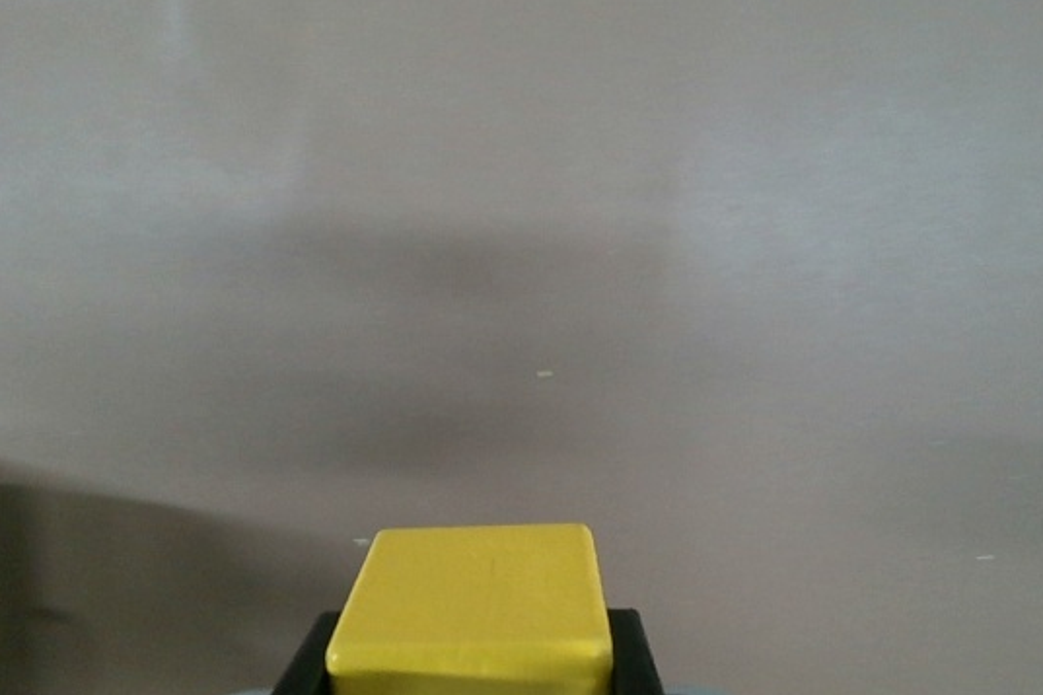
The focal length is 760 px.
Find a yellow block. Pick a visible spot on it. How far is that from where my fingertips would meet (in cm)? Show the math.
Where the fingertips would meet: pixel (478, 645), depth ≈ 16.4 cm
Yellow block: pixel (469, 658), depth ≈ 12.7 cm
Forward = object depth − fingertip depth = 12.7 − 16.4 = -3.7 cm
Right of the fingertips ≈ 0.1 cm
Down from the fingertips ≈ -1.1 cm
Straight-line distance = √(forward² + right² + down²) = √((-3.7)² + 0.1² + (-1.1)²) = 3.9 cm
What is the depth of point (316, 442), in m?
0.45
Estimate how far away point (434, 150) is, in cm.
41.0
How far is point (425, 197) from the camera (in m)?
0.41
